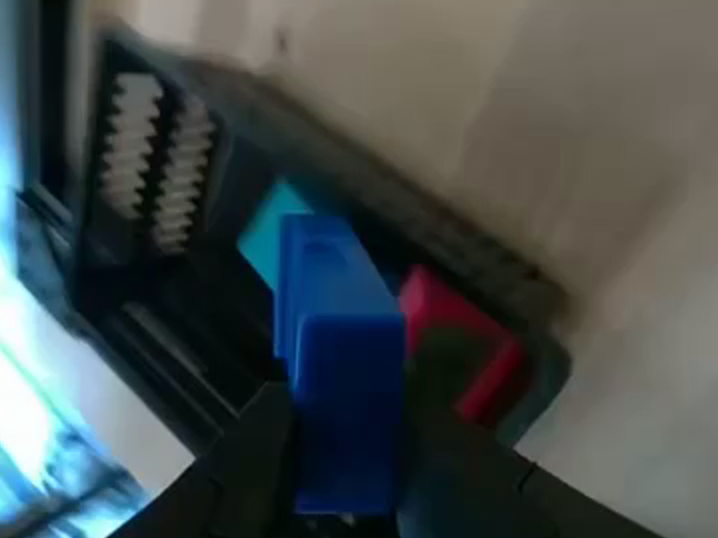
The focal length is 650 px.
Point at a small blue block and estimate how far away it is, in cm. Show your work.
Pixel: (341, 323)
Edge pixels: (287, 365), (403, 365)
Span in the image = 403 − 287 = 116 px
Physical span ≈ 1.7 cm
Depth = focal length × physical span ÷ span in the image = 650 × 1.7 ÷ 116 = 9.5 cm
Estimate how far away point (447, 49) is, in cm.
17.3
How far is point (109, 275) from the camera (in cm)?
26.3
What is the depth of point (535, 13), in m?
0.155
